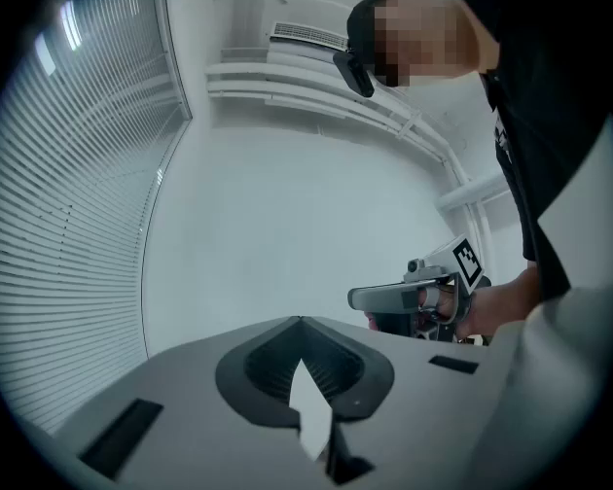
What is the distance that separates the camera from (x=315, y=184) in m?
1.169

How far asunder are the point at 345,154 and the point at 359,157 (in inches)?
6.68

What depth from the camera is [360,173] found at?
1345 millimetres

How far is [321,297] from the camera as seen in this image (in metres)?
0.989

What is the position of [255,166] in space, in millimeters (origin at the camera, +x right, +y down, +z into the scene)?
(-410, -631, 1059)

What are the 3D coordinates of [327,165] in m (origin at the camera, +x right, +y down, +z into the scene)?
(0.194, -0.733, 1.249)

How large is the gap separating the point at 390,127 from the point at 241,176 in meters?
1.787

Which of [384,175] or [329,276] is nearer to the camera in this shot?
[329,276]

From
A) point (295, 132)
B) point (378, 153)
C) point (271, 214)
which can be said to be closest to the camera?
point (271, 214)

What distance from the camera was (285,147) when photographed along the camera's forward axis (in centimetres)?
117.6

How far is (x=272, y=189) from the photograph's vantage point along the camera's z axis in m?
1.059

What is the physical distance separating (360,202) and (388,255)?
540 millimetres

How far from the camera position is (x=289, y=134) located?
1.224 metres

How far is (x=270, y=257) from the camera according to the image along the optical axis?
953 millimetres

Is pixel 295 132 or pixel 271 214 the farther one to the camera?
pixel 295 132

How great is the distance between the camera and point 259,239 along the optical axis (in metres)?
0.956

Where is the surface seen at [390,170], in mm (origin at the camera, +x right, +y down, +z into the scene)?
(1011, -891, 1509)

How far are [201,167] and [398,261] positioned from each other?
1887mm

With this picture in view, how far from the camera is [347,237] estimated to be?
1.145 metres

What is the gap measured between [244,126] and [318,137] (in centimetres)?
74.7

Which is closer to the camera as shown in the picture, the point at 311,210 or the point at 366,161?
the point at 311,210

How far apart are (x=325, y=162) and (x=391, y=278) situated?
1.213 metres

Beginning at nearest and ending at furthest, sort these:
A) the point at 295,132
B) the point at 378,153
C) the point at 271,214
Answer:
the point at 271,214, the point at 295,132, the point at 378,153
